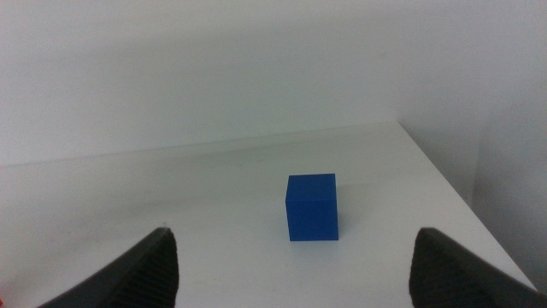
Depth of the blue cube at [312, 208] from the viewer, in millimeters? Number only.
370
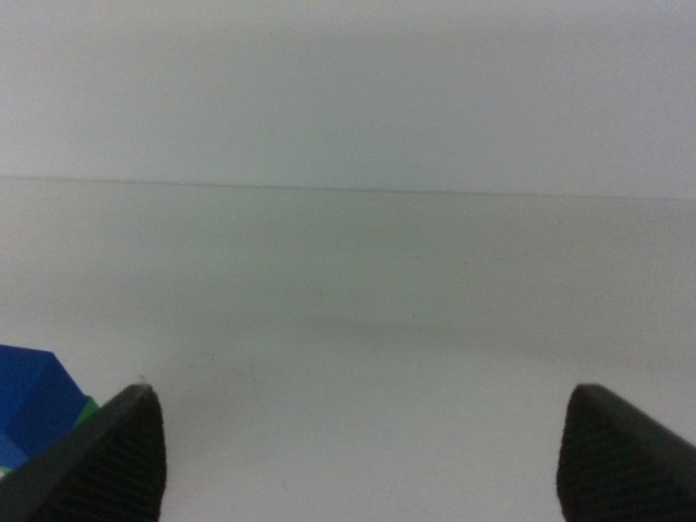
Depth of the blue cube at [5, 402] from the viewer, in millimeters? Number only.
342
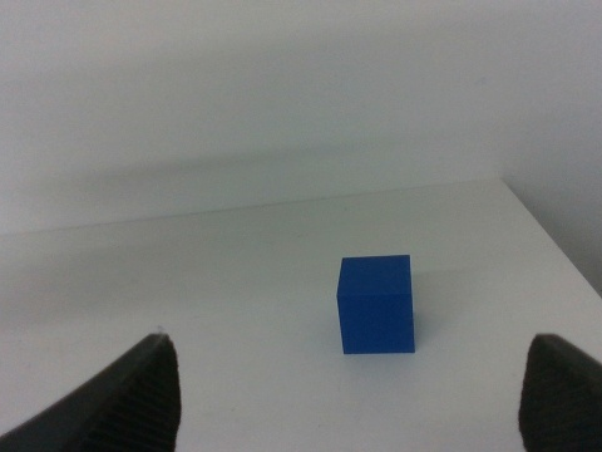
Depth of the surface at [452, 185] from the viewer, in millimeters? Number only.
639
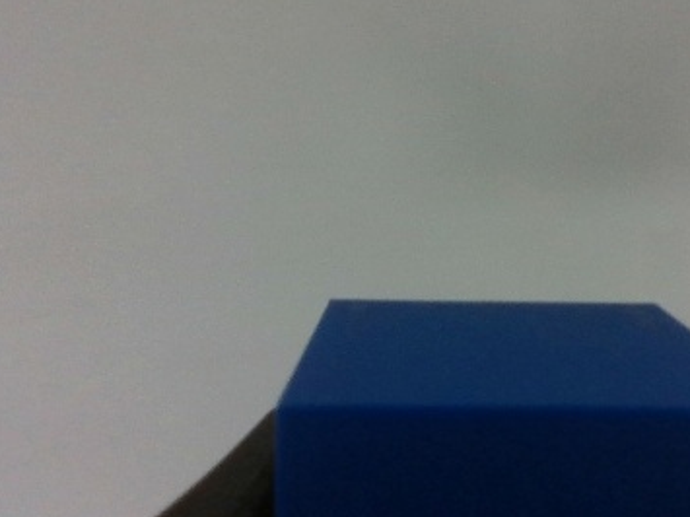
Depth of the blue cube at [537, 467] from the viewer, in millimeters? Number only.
89
